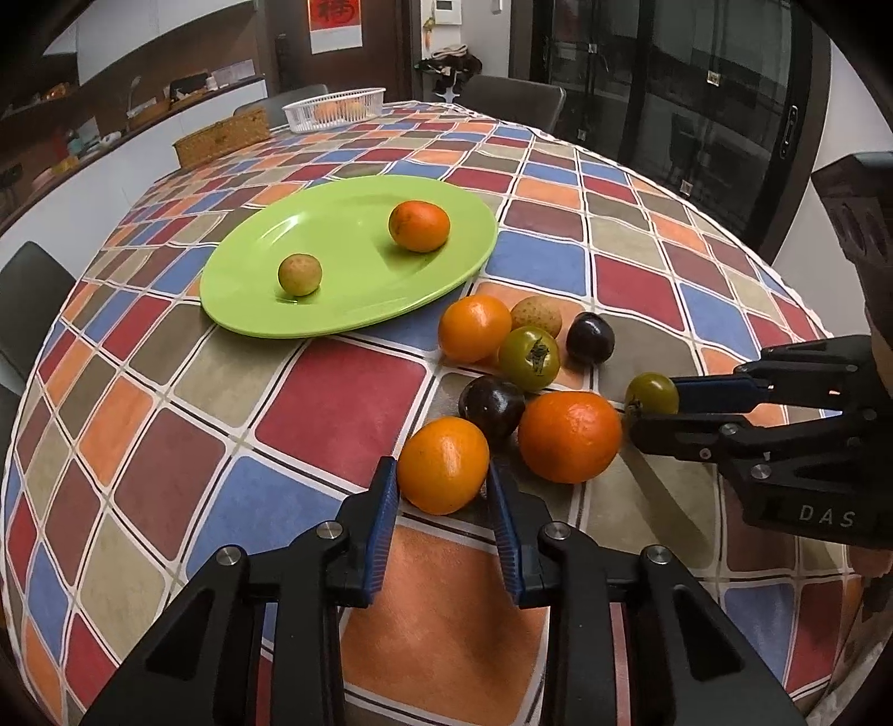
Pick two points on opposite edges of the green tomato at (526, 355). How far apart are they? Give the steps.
True size ~ 2.8 cm
Endpoints: (504, 340), (556, 376)
Size in the image = sqrt((556 - 504)**2 + (376 - 340)**2) = 63 px
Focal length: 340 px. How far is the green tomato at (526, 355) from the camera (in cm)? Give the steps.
Distance from the camera = focal length * true size / size in the image = 340 * 2.8 / 63 = 15.1 cm
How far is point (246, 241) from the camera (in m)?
0.23
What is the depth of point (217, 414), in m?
0.15
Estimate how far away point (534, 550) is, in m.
0.07
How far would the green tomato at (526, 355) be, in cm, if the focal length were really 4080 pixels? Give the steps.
Distance from the camera = focal length * true size / size in the image = 4080 * 2.8 / 63 = 181.3 cm
